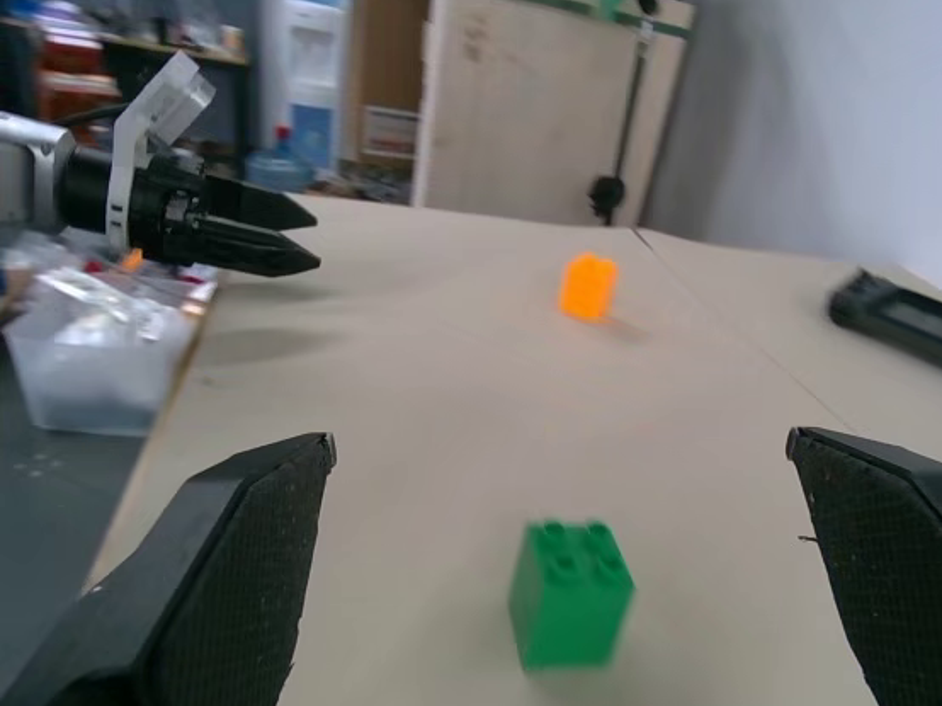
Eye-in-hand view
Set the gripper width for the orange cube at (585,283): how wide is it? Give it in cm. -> About 4.0 centimeters, judging by the image.
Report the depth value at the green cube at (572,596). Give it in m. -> About 0.212 meters.
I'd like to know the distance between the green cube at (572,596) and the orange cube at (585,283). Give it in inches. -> About 12.8 inches apart.
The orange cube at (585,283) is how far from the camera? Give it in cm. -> Somewhere near 50.1 centimeters.
